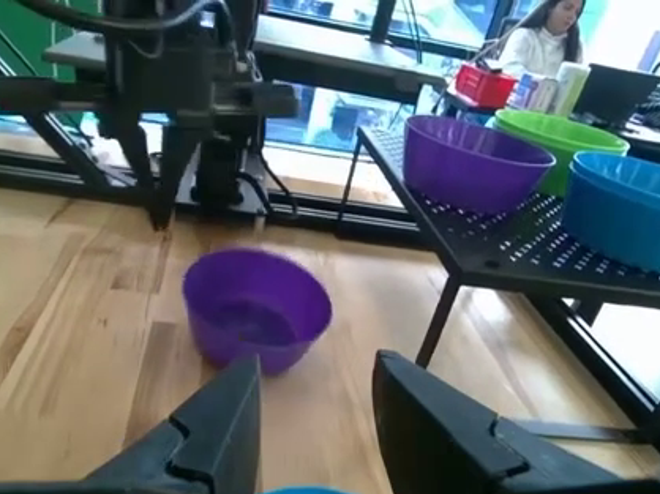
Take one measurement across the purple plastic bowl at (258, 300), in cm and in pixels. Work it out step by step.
Real size ≈ 11.5 cm
Edge pixels: (185, 299), (329, 322)
Size in the image = √((329 − 185)² + (322 − 299)²) = 146 px
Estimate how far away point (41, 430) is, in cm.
31.9
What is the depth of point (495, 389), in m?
0.434
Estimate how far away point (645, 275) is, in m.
0.344
